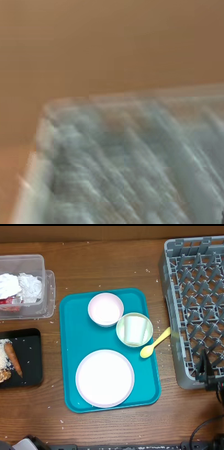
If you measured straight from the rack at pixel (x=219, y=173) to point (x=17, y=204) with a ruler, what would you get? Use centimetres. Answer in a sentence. They're about 29 centimeters apart.
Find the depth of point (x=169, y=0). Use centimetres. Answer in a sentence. Point (x=169, y=0) sits about 57 centimeters away.
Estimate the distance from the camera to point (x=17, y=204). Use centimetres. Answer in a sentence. Point (x=17, y=204) sits about 51 centimeters away.
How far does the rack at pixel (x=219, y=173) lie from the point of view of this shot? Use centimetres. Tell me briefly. About 55 centimeters from the camera.
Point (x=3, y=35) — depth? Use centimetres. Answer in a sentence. It's about 60 centimeters away.
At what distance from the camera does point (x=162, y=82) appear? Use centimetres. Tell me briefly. Roughly 62 centimeters from the viewpoint.
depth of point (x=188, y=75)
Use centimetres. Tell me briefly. Approximately 62 centimeters.
